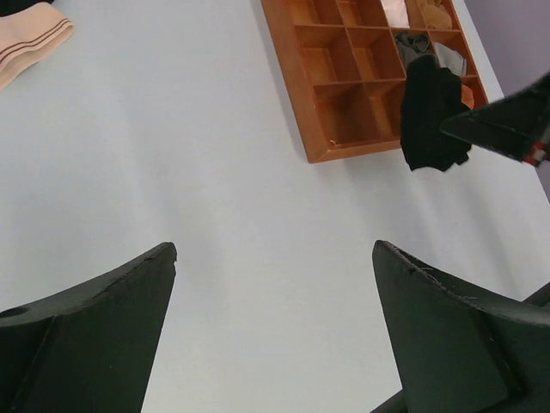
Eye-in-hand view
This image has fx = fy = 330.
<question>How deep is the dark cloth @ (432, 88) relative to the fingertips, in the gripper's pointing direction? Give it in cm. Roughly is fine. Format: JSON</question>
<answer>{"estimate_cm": 23}</answer>
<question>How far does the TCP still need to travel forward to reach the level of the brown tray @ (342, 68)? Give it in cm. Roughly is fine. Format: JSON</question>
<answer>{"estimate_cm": 37}</answer>
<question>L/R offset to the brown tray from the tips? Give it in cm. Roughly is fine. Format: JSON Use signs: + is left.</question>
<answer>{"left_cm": -10}</answer>
